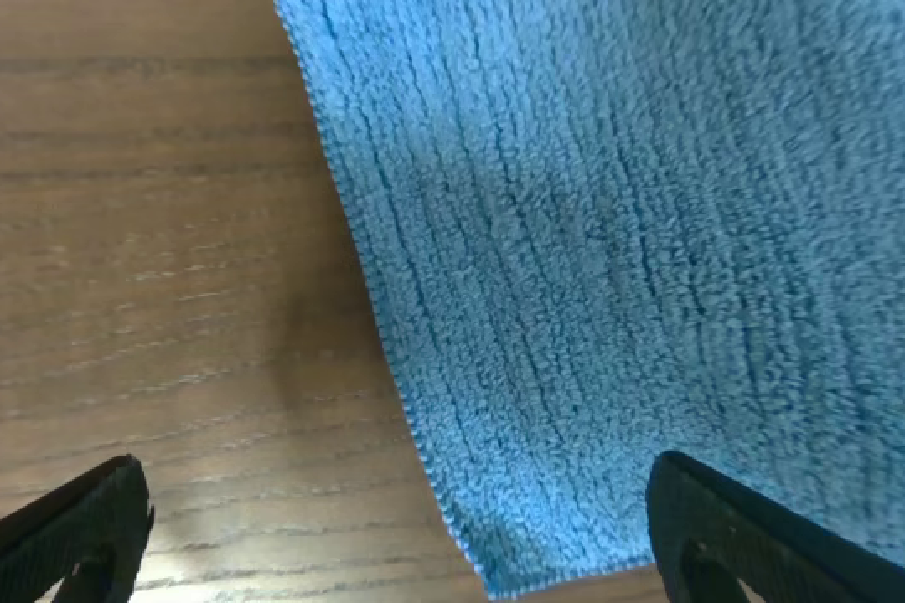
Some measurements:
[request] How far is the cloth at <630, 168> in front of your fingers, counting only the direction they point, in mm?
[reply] around 58 mm
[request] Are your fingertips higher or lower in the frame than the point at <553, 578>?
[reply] higher
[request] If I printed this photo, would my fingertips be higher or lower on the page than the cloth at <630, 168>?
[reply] lower
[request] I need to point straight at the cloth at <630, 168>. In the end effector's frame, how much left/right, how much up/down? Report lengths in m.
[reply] right 0.057 m and up 0.046 m
